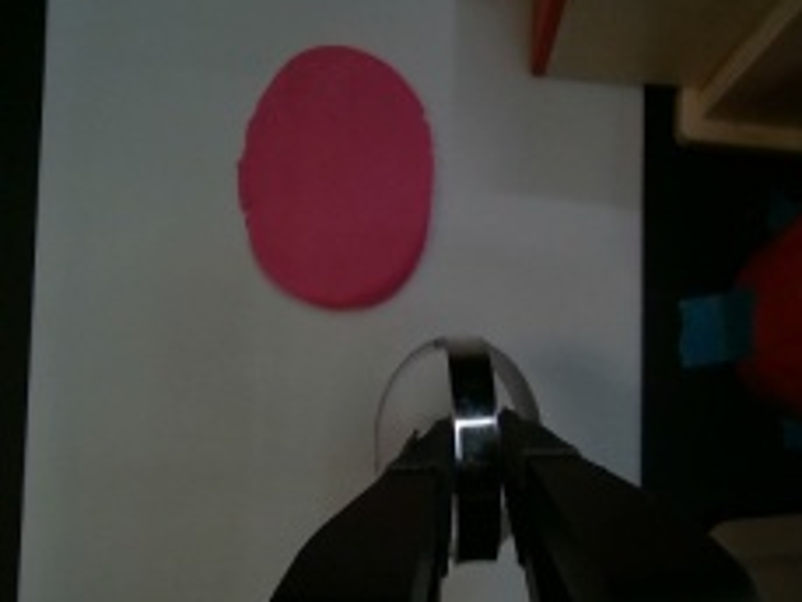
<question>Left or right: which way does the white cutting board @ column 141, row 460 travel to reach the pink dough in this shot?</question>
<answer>Right</answer>
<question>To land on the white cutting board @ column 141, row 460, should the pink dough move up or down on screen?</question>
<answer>Down</answer>
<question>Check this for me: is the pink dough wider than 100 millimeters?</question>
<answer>No</answer>
